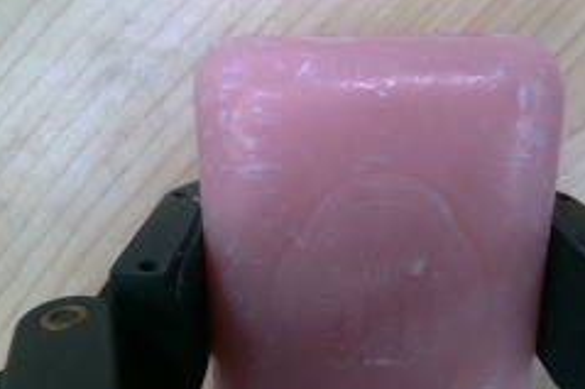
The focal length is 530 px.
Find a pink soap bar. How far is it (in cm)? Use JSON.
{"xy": [380, 138], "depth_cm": 6.6}
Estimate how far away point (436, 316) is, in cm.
7.2
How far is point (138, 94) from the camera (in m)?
0.117
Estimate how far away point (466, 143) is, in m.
0.066
